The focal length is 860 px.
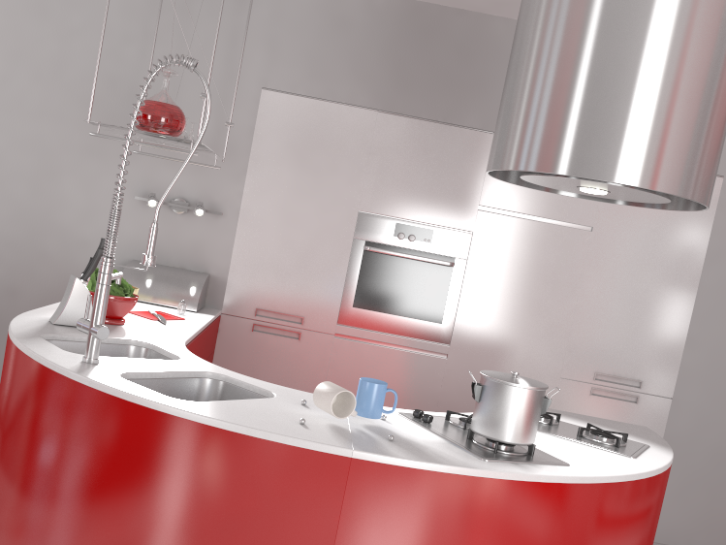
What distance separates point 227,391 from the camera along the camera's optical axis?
2672 mm

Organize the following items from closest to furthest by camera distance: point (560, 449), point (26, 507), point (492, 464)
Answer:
point (492, 464) → point (26, 507) → point (560, 449)

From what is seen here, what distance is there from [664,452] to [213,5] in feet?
9.82

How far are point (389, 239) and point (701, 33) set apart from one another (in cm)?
230

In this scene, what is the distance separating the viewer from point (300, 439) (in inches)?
81.3

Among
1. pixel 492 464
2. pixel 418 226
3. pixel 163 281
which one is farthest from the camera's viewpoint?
pixel 418 226

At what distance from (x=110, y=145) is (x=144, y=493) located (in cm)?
261

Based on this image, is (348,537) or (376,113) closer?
(348,537)

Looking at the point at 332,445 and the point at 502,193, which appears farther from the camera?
the point at 502,193

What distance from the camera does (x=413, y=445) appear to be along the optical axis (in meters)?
2.24

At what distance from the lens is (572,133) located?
235cm

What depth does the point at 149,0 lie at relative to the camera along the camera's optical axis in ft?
14.2

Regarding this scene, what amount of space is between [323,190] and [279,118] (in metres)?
0.42

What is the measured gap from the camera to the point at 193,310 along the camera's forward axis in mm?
4106

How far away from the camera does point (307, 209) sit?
442 cm

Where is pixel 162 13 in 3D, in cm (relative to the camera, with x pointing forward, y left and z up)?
(433, 101, 130)

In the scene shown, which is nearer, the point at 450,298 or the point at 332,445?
the point at 332,445

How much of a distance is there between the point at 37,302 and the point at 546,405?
2971 mm

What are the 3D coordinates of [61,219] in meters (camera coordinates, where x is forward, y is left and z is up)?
(4.35, 1.55, 0.27)

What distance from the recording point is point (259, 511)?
6.82ft

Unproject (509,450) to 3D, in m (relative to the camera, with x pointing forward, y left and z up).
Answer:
(2.36, -0.40, -0.49)

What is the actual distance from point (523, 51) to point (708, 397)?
9.13ft

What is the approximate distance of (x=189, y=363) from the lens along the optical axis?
2767 mm
